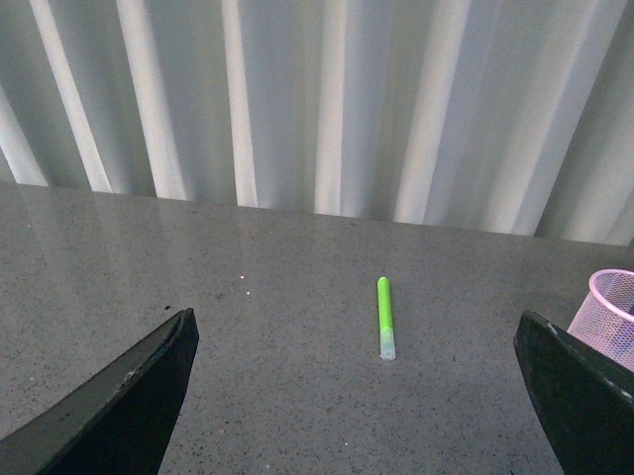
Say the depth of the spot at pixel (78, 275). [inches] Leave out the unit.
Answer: 21
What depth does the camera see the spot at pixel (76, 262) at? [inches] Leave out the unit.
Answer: 22
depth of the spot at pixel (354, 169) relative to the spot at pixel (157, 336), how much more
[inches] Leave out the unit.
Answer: 23
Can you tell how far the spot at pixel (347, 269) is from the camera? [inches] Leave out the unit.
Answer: 22
